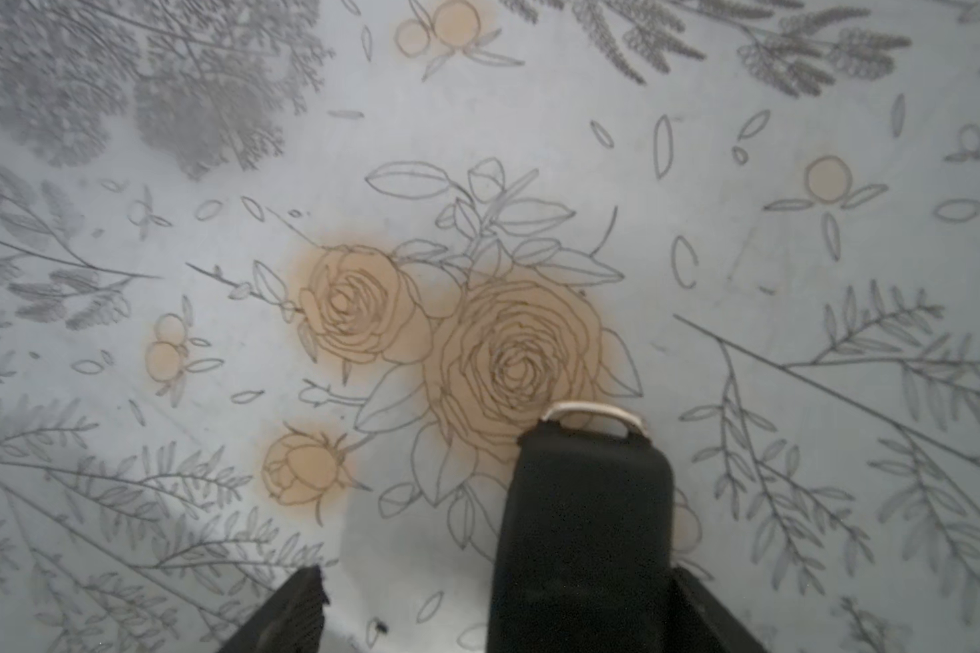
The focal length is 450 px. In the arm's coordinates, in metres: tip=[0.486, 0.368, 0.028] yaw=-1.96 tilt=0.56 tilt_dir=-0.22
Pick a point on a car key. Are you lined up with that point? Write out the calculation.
Car key: pixel (582, 560)
Spot straight below the gripper: (492, 594)
Gap right in the image: about 0.017 m
Gap up in the image: about 0.012 m
Image right, in the arm's axes = (cos(yaw), sin(yaw)) = (cos(-1.96), sin(-1.96)) = (-0.379, -0.925)
Image up, in the arm's axes = (-sin(yaw), cos(yaw)) = (0.925, -0.379)
Move = gap right * image right + gap up * image up = 0.017 * (-0.379, -0.925) + 0.012 * (0.925, -0.379) = (0.005, -0.020) m
Goal = tip + move = (0.486, 0.368) + (0.005, -0.020) = (0.491, 0.348) m
Length of the move = sqrt(0.005^2 + (-0.020)^2) = 0.021 m
Lined up (within 0.02 m)? 0.021 >= 0.02, so no
